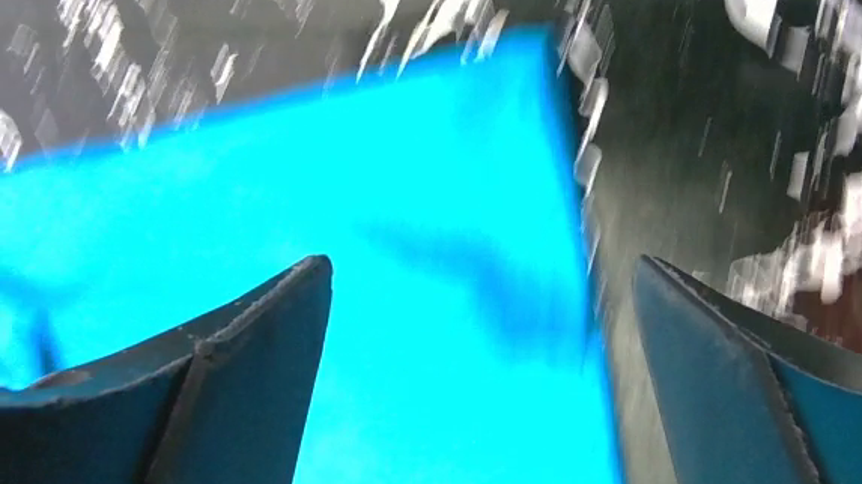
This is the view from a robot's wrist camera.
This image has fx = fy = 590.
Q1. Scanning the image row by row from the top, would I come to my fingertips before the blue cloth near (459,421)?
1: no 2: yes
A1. 2

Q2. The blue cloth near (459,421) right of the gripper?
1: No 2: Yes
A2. 1

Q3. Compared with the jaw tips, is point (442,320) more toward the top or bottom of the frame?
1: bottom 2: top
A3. 1

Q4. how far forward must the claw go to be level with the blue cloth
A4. 1.0 centimetres

